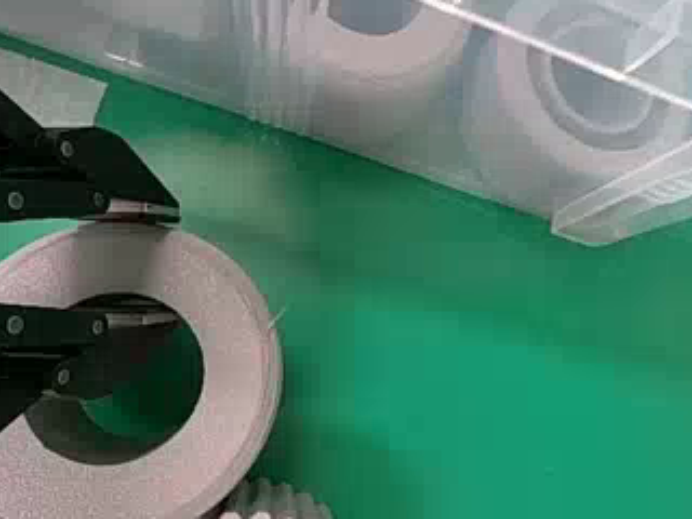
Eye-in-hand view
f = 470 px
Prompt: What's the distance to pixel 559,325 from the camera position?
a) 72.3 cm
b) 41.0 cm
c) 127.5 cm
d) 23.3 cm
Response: d

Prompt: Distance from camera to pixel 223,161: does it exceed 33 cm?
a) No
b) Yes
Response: a

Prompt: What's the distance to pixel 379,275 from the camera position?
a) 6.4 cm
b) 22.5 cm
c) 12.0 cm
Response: b

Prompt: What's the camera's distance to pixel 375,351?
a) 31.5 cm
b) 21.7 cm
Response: b

